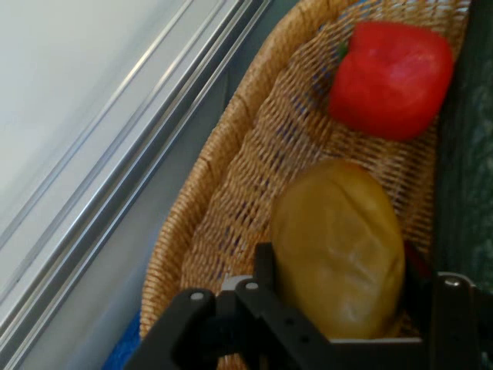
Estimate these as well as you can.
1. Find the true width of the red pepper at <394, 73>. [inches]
Something like 2.4 inches.
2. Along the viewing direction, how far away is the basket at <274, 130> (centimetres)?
Close to 30.7 centimetres.
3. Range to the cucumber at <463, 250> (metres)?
It's about 0.229 metres away.
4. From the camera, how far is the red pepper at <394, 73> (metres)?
It's about 0.261 metres away.
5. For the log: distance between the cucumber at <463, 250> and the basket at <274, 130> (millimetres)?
I get 135 millimetres.
